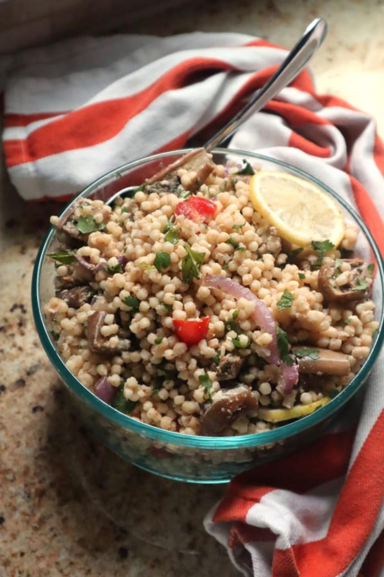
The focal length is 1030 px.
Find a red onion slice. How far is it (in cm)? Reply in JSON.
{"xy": [262, 323], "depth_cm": 49.1}
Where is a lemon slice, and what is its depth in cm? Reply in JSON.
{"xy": [296, 208], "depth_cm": 54.0}
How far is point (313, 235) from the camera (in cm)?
53.2
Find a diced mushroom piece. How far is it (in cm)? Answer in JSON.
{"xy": [187, 163], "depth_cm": 55.5}
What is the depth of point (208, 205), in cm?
52.6
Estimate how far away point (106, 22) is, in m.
0.685
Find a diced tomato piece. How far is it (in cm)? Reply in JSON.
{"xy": [196, 209], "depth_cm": 52.4}
